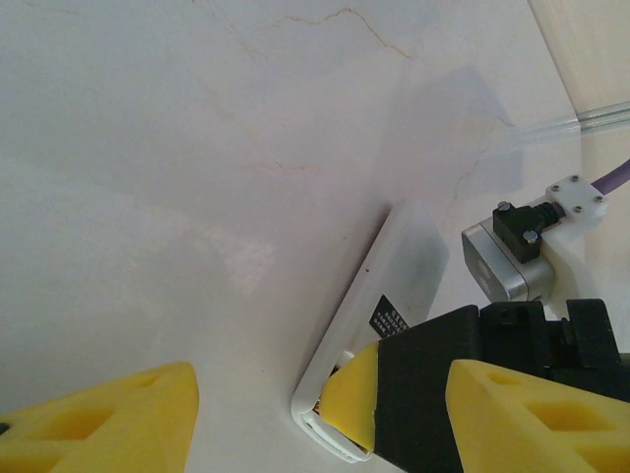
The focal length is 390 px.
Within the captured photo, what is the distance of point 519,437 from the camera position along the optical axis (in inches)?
2.43

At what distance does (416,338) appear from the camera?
0.134 m

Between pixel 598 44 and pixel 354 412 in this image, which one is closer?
pixel 354 412

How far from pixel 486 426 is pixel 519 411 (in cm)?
1.0

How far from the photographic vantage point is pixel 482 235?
0.614 ft

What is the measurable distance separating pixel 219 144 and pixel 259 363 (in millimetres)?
86

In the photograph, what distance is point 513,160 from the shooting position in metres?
0.421

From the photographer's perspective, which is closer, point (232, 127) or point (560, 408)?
point (560, 408)

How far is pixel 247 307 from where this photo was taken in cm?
15.1

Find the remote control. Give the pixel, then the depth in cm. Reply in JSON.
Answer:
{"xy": [399, 266], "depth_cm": 19.9}

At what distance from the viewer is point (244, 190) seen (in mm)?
153

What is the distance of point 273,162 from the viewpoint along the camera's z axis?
6.49 inches

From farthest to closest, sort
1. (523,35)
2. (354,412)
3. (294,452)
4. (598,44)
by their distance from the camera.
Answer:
1. (598,44)
2. (523,35)
3. (294,452)
4. (354,412)

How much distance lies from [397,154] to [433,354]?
144 mm

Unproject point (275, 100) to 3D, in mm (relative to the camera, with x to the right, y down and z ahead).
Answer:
(-18, -59, 168)

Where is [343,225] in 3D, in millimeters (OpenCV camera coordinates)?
(14, -5, 197)

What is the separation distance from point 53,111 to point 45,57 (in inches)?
0.59

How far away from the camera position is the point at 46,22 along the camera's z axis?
10.7cm
